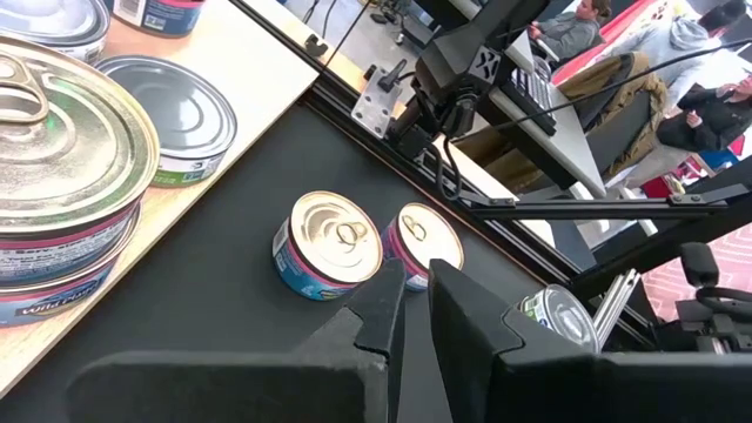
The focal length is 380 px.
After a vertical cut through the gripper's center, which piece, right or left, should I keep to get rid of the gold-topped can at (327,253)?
right
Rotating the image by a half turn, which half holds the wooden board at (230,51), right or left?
right
